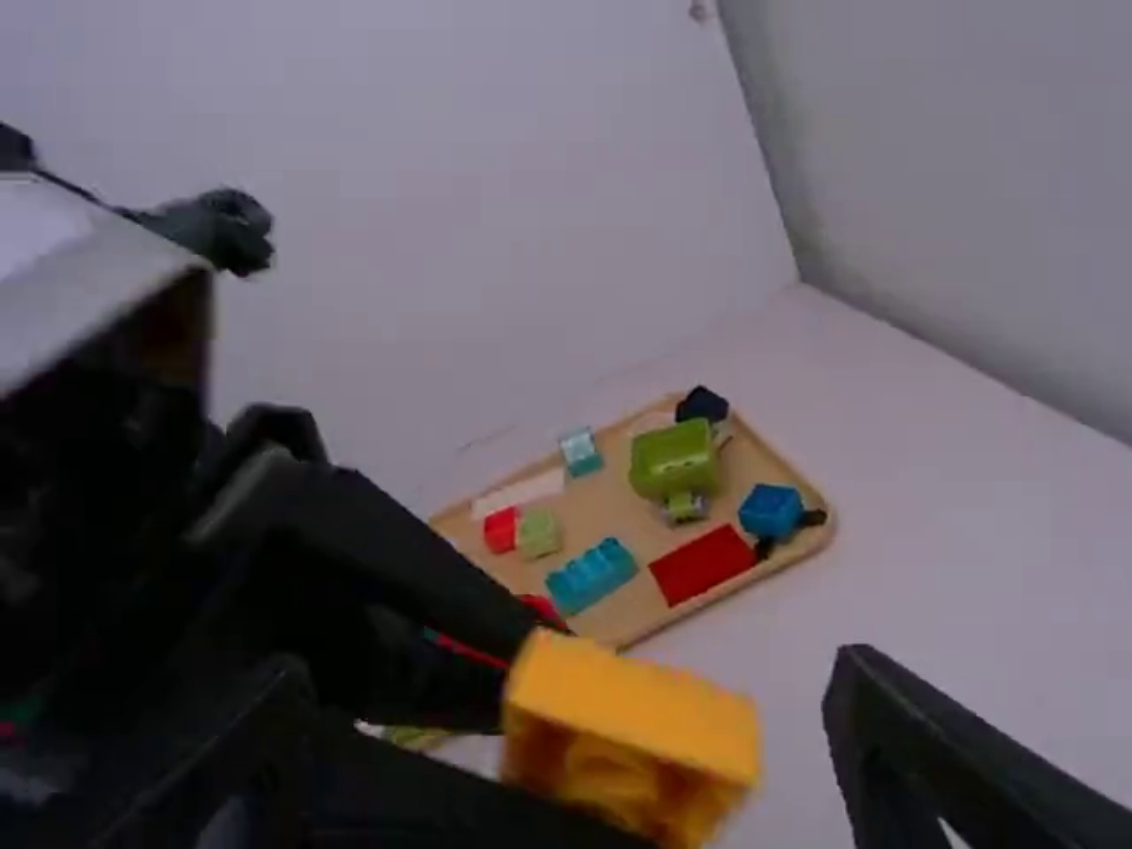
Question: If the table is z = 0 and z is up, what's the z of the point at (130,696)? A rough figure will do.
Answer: 286 millimetres

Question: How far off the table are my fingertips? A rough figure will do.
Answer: 264 millimetres

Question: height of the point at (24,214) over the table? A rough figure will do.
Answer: 343 millimetres

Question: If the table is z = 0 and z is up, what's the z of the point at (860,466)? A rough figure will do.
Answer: 0 millimetres

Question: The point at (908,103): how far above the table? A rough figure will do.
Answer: 196 millimetres

